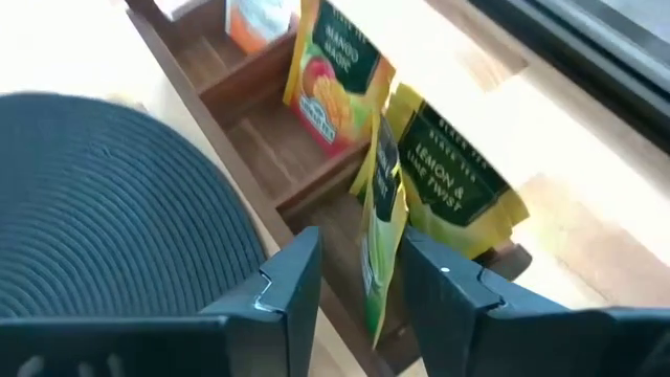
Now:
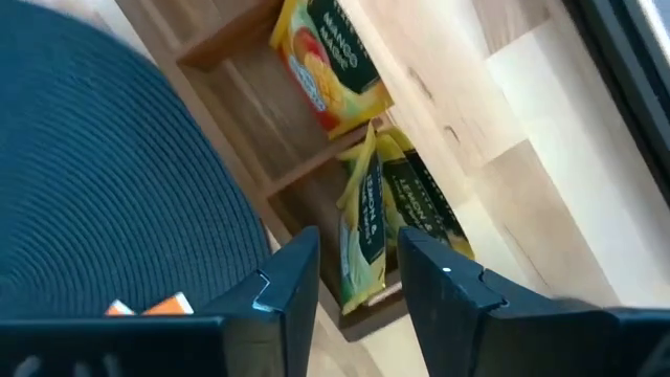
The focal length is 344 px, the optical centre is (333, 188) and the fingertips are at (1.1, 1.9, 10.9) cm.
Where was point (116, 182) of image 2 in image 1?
[122, 240]
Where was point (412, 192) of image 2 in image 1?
[432, 154]
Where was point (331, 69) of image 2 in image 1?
[336, 80]
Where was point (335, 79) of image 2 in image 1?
[341, 89]
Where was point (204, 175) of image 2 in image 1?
[214, 224]
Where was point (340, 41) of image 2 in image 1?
[341, 44]
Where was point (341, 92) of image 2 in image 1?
[348, 101]
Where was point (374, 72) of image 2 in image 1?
[374, 53]
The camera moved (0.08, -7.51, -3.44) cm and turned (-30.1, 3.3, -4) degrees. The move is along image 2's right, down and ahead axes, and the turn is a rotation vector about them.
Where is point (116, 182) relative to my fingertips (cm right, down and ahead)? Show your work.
In image 1: (122, 240)
Lens distortion: small
Without the rotation = (122, 240) rotated by (30.1, -3.3, 4) degrees = (79, 33)
Parallax in y = 33 - 182 = -149 px
Pixels from centre = 33 - 188 = -155 px
Depth = (focal length · move down - pixels from centre · move ahead) / parallax = (344 · (-7.51) - (-155) · (-3.44)) / (-149) = (-2583.44 - 533.2) / (-149) = -3116.64 / (-149) = 20.9 cm
Right of the camera = (x - centre x) · depth / focal length = (116 - 333) · 20.9 / 344 = -13.2 cm
Down from the camera = (y - centre y) · depth / focal length = (182 - 188) · 20.9 / 344 = -0.4 cm
From the fingertips = (right, down, depth) - fingertips = (-13.2, -0.4, 20.9) - (1.1, 1.9, 10.9) = (-14.3, -2.3, 10.0) cm
Between the fingers? no
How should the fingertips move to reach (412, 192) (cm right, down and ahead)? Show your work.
In image 1: (432, 154)
Lens distortion: small
Without the rotation = (432, 154) rotated by (30.1, -3.3, 4) degrees = (439, -48)
Parallax in y = -48 - 192 = -240 px
Pixels from centre = -48 - 188 = -236 px
Depth = (focal length · move down - pixels from centre · move ahead) / parallax = (344 · (-7.51) - (-236) · (-3.44)) / (-240) = (-2583.44 - 811.84) / (-240) = -3395.28 / (-240) = 14.1 cm
Right of the camera = (x - centre x) · depth / focal length = (412 - 333) · 14.1 / 344 = 3.2 cm
Down from the camera = (y - centre y) · depth / focal length = (192 - 188) · 14.1 / 344 = 0.2 cm
From the fingertips = (right, down, depth) - fingertips = (3.2, 0.2, 14.1) - (1.1, 1.9, 10.9) = (2.1, -1.7, 3.2) cm
Between the fingers? no
